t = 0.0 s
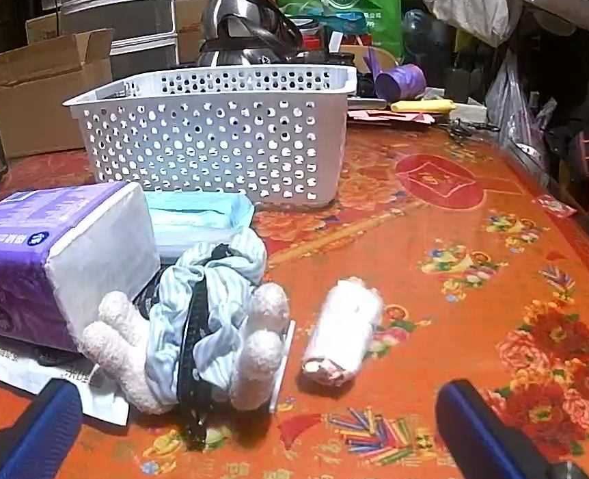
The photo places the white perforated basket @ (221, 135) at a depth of 37.8 centimeters.
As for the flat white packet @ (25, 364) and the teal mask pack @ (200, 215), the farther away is the teal mask pack.
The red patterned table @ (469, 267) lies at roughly 34.0 centimeters from the camera.
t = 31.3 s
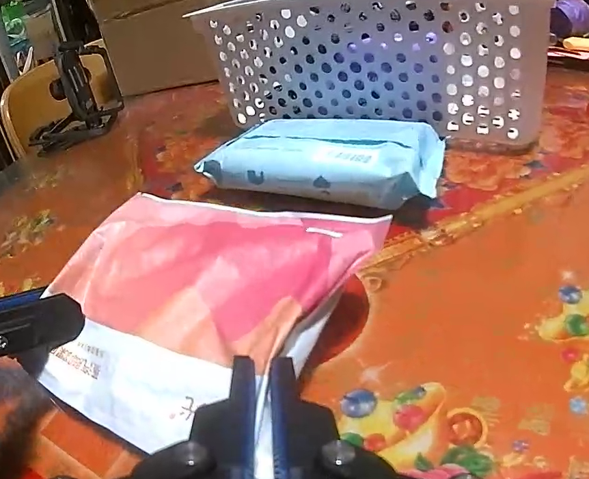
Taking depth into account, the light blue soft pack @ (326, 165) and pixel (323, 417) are 16.5 centimeters apart.
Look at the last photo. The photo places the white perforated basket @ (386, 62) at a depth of 27.7 centimeters.
